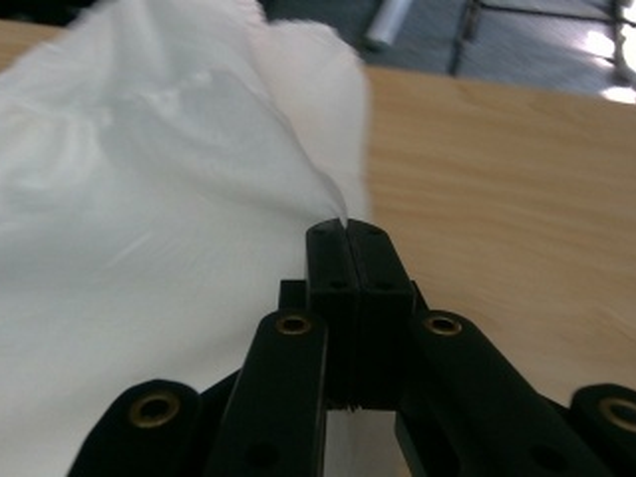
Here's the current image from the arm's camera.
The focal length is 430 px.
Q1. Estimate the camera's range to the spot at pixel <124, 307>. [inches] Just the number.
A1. 8

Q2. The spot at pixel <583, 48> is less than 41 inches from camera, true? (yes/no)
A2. No.

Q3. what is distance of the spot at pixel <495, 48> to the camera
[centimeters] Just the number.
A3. 141

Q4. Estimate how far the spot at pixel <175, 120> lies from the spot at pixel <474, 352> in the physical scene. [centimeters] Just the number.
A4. 23

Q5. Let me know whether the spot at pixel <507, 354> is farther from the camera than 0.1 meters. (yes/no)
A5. Yes.

